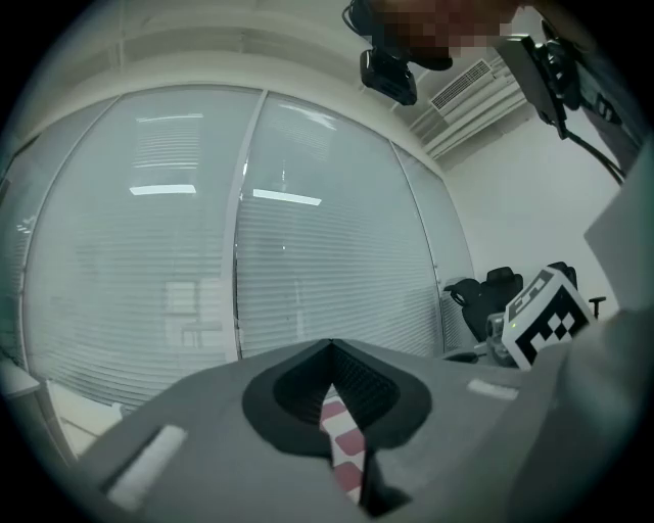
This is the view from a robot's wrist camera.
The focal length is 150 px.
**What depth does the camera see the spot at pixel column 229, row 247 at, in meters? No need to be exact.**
0.39 meters.

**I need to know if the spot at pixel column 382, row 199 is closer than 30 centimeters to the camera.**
No.

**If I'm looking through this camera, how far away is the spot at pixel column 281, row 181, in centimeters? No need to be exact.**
52 centimeters.

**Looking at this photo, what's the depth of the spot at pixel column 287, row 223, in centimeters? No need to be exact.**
49 centimeters.

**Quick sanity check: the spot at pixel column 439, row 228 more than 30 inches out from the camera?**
Yes.

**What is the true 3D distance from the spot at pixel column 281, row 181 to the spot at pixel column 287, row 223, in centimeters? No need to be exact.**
18 centimeters.

